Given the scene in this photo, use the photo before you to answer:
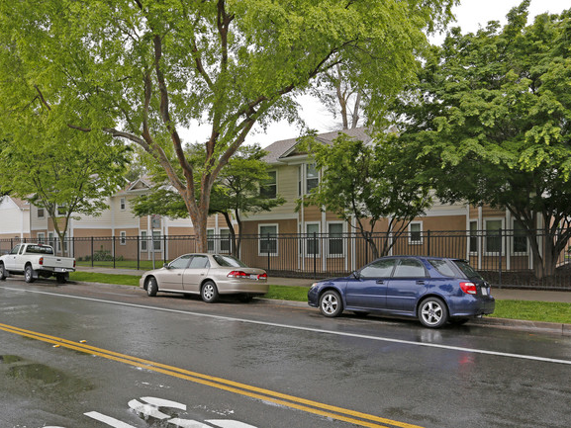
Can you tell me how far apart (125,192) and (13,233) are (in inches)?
556

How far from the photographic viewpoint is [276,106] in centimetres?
1890

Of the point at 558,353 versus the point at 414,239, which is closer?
the point at 558,353

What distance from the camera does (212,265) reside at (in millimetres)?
15005

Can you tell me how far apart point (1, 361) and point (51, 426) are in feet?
10.5

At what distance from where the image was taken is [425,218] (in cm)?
2490

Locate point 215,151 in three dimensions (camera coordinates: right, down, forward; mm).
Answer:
(-2355, -2089, 17042)

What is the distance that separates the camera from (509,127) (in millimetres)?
15764

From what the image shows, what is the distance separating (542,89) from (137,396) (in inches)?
500

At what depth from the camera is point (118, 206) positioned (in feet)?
145

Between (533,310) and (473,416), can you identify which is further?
(533,310)

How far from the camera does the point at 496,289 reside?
54.3 ft

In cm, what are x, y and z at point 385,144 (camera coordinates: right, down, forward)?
(361, -250, 1841)

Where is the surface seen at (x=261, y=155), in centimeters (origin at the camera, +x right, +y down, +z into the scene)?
(-113, -277, 2412)

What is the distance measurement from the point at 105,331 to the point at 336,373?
5.11 metres

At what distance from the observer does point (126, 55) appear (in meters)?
16.6

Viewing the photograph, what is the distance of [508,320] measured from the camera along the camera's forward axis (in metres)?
10.9

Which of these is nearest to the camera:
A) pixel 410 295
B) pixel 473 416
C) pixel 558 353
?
pixel 473 416

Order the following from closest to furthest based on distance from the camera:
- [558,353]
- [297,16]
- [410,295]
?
[558,353] → [410,295] → [297,16]

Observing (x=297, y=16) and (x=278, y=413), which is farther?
(x=297, y=16)

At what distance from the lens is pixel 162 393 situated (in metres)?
5.74

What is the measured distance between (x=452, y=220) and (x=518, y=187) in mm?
6849

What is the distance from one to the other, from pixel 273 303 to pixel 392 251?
39.4 feet
